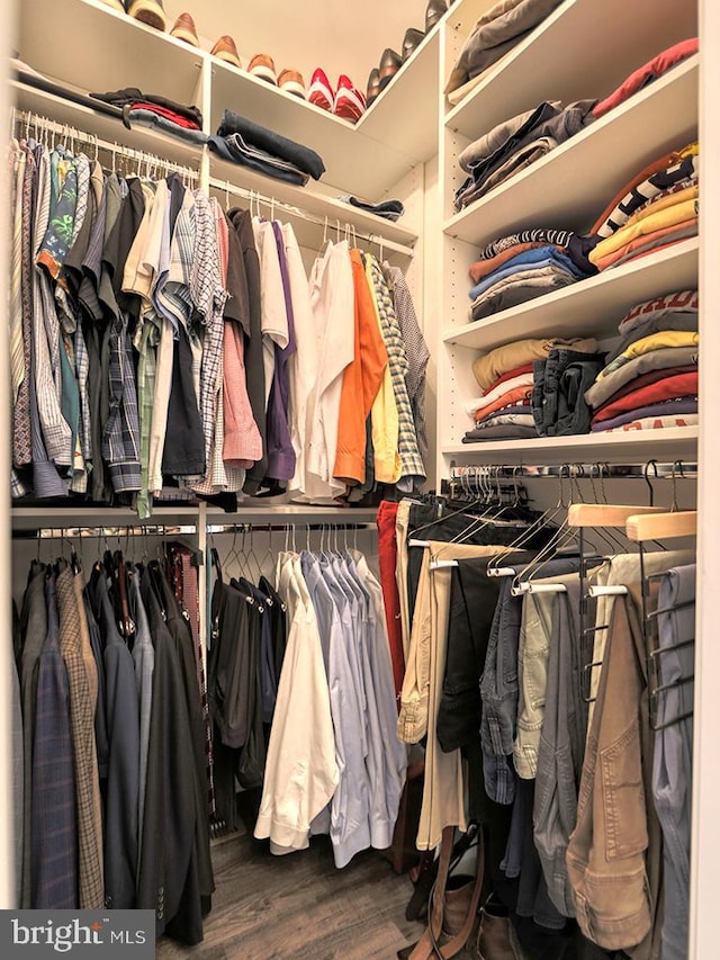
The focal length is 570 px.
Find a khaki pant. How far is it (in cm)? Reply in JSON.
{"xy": [435, 655], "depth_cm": 120.7}
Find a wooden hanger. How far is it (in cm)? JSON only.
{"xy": [605, 513], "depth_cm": 94.9}
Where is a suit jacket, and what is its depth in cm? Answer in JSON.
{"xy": [168, 796], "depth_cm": 138.7}
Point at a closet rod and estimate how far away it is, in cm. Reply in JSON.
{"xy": [578, 472], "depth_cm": 115.6}
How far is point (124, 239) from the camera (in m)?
1.40
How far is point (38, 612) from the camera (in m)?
1.33
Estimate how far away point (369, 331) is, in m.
1.73
